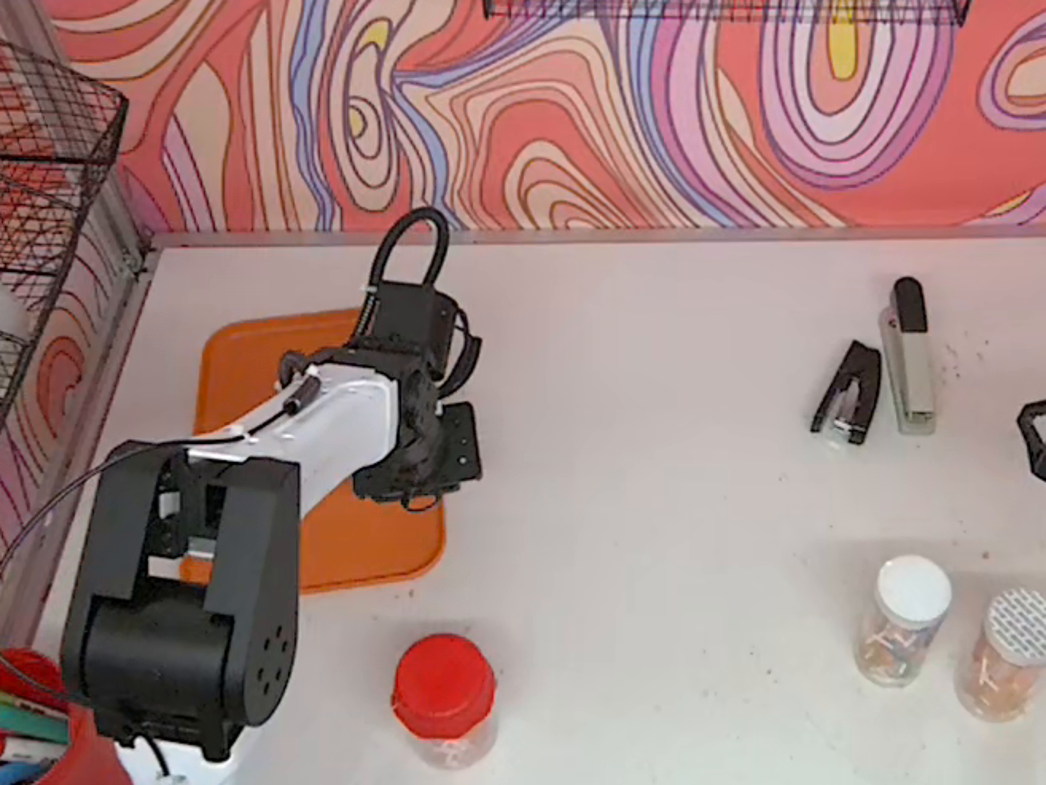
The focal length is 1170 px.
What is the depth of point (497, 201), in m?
1.235
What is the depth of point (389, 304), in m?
0.841
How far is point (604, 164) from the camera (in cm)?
119.8
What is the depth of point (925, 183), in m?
1.219
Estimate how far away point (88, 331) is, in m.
1.189
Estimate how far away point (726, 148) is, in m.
1.193
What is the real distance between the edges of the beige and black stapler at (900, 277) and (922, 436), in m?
0.154
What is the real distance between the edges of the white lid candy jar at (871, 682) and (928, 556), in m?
0.122
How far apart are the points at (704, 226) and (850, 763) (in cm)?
59.3
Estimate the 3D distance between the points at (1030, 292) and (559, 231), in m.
0.489
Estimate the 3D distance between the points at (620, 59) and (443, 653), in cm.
58.2
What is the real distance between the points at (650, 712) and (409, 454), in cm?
27.7
